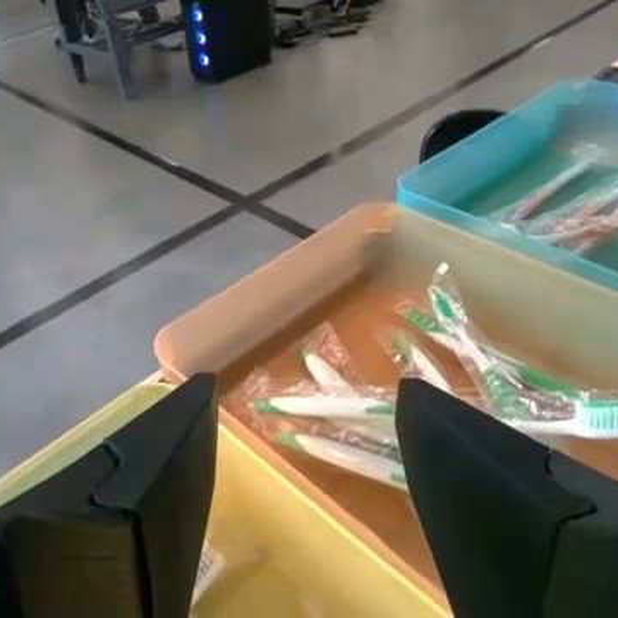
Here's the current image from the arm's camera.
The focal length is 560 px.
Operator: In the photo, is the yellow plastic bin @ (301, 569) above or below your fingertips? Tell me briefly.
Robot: The yellow plastic bin @ (301, 569) appears below the fingertips in the photo.
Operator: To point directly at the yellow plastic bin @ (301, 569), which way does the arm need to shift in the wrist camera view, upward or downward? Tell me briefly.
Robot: Direction: down.
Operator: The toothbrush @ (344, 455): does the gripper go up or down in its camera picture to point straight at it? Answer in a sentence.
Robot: Camera frame says down.
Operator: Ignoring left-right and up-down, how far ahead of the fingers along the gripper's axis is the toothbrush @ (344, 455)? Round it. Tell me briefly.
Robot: Roughly 13 centimeters.
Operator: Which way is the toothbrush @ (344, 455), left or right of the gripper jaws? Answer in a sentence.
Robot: I'd say right.
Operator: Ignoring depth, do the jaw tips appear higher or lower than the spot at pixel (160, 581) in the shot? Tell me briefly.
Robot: In the shot, the jaw tips appear higher than the spot at pixel (160, 581).
